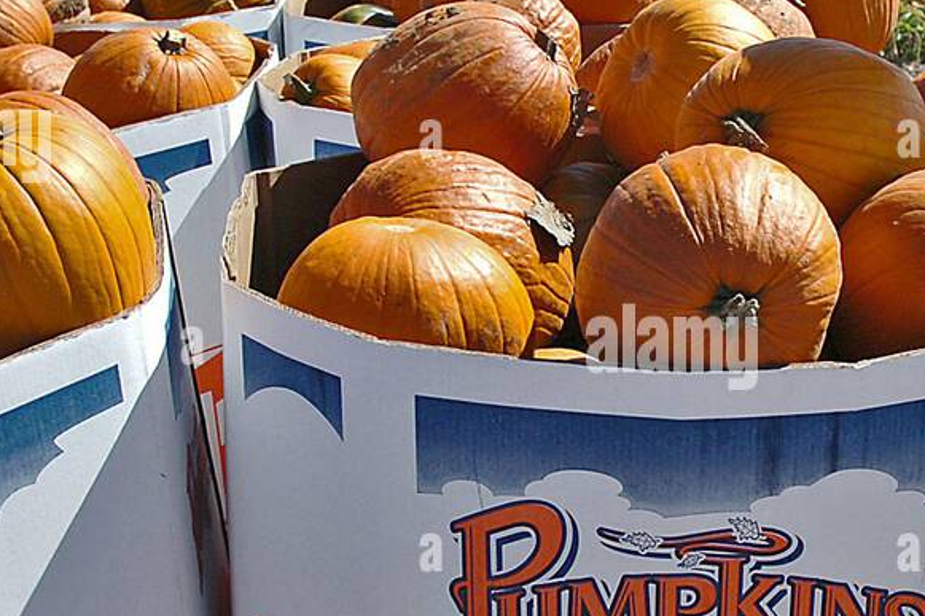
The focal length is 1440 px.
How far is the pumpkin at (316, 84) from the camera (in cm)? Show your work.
Edge pixels: (282, 79), (353, 79)
True size: about 16.9 cm
Apparent size = 353 - 282 = 71 px
Distance = focal length * true size / apparent size = 1440 * 16.9 / 71 = 342.8 cm
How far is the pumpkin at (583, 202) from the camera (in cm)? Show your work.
Edge pixels: (622, 168), (573, 250)
True size: about 18.5 cm
Apparent size = sqrt((622 - 573)^2 + (250 - 168)^2) = 96 px
Distance = focal length * true size / apparent size = 1440 * 18.5 / 96 = 277.5 cm
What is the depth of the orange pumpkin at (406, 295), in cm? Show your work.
Edge pixels: (284, 274), (534, 310)
True size: about 37.4 cm
Apparent size = sqrt((534 - 284)^2 + (310 - 274)^2) = 253 px
Distance = focal length * true size / apparent size = 1440 * 37.4 / 253 = 212.9 cm
